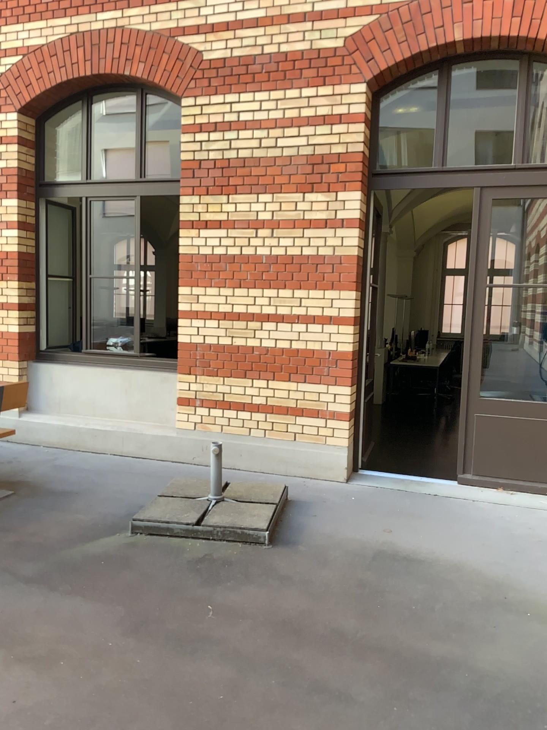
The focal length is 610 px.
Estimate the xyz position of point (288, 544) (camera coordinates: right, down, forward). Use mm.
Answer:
(78, 1079, 3596)

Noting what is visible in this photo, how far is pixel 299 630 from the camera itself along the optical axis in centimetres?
267

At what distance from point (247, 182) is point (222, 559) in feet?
9.99

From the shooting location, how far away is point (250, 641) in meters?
2.57

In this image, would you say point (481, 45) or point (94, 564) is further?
point (481, 45)

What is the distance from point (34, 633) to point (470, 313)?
3759 millimetres

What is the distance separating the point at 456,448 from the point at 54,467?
3.25 metres

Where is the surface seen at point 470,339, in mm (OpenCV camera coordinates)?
(1559, -187, 4832)

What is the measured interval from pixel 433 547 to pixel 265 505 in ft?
3.63

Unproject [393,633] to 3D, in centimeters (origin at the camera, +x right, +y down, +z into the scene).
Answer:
(52, 119, 267)

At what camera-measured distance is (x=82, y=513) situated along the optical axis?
3977 millimetres

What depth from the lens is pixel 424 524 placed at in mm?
3984

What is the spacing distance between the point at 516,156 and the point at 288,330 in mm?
2175

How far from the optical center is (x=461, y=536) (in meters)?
3.80

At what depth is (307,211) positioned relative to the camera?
15.9 ft

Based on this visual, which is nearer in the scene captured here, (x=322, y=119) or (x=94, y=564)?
(x=94, y=564)

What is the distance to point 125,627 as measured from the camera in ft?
8.67

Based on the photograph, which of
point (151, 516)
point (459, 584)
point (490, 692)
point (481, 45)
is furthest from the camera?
point (481, 45)

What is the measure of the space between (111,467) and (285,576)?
2.26 m

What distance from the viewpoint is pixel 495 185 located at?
4648 mm

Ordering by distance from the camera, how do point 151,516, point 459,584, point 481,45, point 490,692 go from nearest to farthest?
point 490,692
point 459,584
point 151,516
point 481,45

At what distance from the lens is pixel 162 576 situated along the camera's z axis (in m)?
3.14

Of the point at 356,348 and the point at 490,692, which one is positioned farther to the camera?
the point at 356,348
